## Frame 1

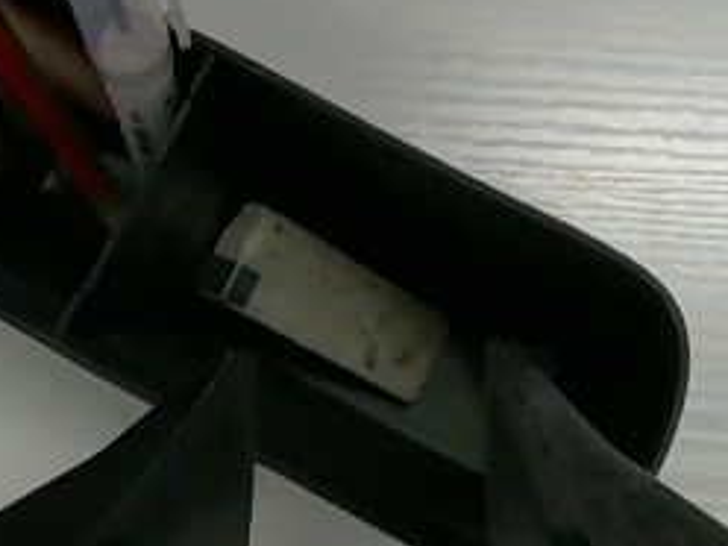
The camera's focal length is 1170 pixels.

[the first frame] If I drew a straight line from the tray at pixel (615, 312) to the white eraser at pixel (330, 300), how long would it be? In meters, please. ~0.071 meters
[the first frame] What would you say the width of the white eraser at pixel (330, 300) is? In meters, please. ~0.021 meters
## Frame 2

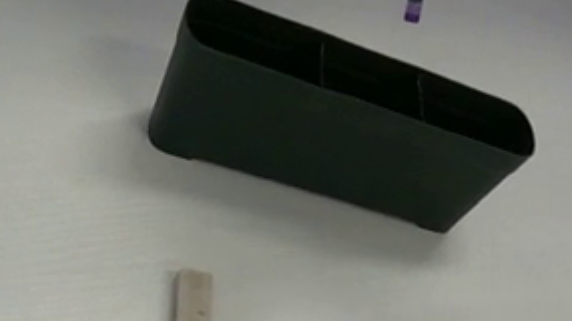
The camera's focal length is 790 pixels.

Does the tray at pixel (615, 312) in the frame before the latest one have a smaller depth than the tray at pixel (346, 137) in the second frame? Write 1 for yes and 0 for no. 1
